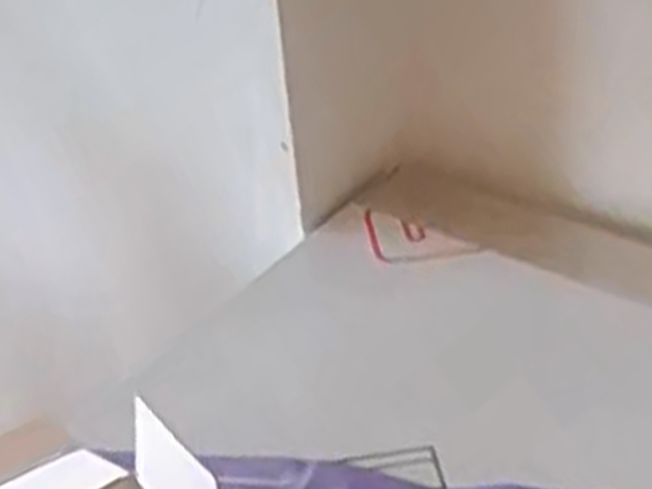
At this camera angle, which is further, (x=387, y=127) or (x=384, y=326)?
(x=387, y=127)

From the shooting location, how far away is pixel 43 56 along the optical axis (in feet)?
4.14

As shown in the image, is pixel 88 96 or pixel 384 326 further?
pixel 88 96

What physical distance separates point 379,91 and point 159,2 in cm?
49.2

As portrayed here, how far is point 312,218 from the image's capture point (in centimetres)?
84.9

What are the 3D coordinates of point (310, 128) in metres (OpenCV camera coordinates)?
(-0.010, -0.079, 0.839)

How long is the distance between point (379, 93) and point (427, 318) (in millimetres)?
184

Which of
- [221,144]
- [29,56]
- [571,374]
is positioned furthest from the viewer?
[221,144]

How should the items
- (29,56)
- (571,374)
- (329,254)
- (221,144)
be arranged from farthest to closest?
(221,144) > (29,56) > (329,254) > (571,374)

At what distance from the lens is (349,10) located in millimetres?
811

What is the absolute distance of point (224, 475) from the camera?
2.071ft

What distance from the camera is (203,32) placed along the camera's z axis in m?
1.31

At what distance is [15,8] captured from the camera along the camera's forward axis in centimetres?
118.3

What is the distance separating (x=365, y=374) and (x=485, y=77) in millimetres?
244

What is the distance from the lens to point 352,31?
0.82m

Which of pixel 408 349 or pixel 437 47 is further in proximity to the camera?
pixel 437 47

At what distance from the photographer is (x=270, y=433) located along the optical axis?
69.2 cm

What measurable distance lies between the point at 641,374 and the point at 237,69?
0.78 m

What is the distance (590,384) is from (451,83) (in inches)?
9.94

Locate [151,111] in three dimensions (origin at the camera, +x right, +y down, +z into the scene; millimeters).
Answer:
(-193, -147, 1348)

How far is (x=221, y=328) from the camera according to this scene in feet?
2.47

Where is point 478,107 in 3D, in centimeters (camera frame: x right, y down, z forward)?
(10.4, -9.4, 84.2)

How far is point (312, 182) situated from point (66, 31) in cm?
48.6
